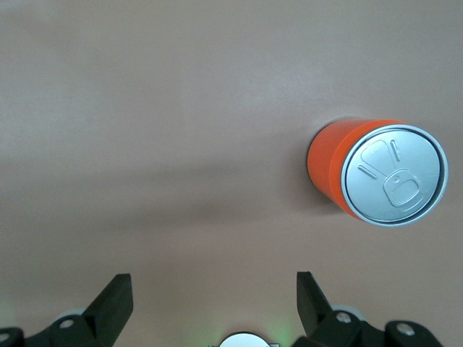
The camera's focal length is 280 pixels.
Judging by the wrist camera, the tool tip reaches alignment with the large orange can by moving up.
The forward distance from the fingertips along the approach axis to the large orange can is 27.5 cm.
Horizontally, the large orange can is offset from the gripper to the right.
